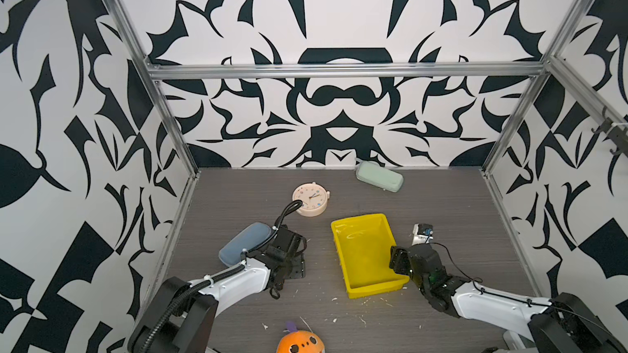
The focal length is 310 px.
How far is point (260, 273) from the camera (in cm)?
61.9
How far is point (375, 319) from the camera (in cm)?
87.2
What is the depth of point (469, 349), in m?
0.812
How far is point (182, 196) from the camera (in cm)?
122.3
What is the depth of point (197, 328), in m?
0.449
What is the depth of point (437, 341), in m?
0.829
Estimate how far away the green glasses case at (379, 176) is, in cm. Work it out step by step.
Edge pixels: (356, 167), (402, 185)
True size ≈ 18.8 cm
Size in pixels = sqrt((402 - 356)^2 + (185 - 167)^2) = 49 px
Distance = focal length * true size / size in pixels = 310 * 18.8 / 49 = 118.9 cm
